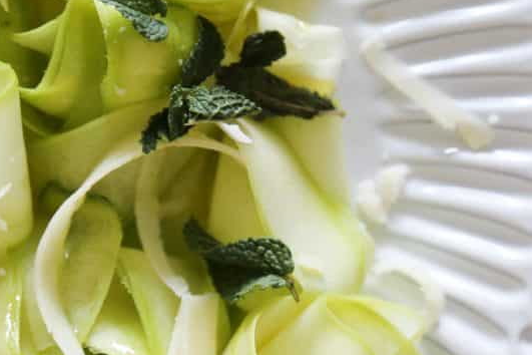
Kindly provide the distance between pixel 331,96 and the shaved cheese shaving @ 53,265. Report lengths in centimetres. Looks like 7.1cm.
How far from the camera would you say pixel 462,100 is (centimetres)? Its depth is about 35.9cm.
How far into the scene is the mint leaf @ 194,112, counting from the camera (centimetres)? 33.8cm or so.
So how far away from us is the shaved cheese shaving @ 53,265 in this picture (centimetres)? About 34.6cm from the camera.
Depth estimate for pixel 427,239, please. Report lengths in centimetres. Somewhere near 36.2cm.
How much distance separates the camera from pixel 331,96 (centimetres)? It's roughly 35.8cm from the lens.
How far is pixel 510,338 from me, looking through this camera (centimetres)? It's about 35.9cm away.
